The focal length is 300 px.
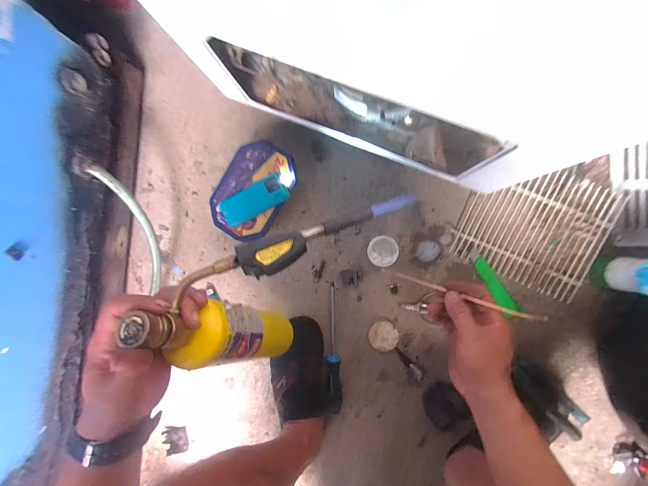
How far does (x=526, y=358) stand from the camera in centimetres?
57.2

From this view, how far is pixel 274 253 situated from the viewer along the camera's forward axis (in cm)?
29.1

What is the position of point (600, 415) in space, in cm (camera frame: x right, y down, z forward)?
(51.6, 32.2, 55.4)

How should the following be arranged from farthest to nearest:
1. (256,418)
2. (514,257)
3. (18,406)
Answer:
(256,418) > (514,257) > (18,406)

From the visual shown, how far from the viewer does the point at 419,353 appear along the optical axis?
579 millimetres

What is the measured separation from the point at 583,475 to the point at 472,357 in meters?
0.48

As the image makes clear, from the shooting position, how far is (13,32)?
1.167ft

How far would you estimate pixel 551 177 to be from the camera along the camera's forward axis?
53.2cm

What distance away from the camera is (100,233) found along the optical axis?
524 millimetres

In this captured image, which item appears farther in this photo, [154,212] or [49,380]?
[154,212]

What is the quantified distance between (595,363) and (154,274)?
32.83 inches

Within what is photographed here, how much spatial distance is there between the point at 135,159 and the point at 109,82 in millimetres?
148

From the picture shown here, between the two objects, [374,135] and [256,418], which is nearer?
[374,135]

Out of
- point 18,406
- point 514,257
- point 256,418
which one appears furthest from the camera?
point 256,418

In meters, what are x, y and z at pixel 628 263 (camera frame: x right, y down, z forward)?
(0.491, 0.034, 0.479)

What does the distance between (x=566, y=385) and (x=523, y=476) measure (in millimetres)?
363

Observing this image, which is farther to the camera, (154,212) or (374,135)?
(154,212)

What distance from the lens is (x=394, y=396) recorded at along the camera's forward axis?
1.911 feet

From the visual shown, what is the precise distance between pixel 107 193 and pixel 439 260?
62.2 centimetres

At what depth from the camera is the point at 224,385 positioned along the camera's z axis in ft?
2.03

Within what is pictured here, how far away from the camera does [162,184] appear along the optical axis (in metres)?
0.62

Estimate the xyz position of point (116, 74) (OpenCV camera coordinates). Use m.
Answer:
(-0.368, -0.300, 0.527)

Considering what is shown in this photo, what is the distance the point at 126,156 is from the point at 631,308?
101.2 cm
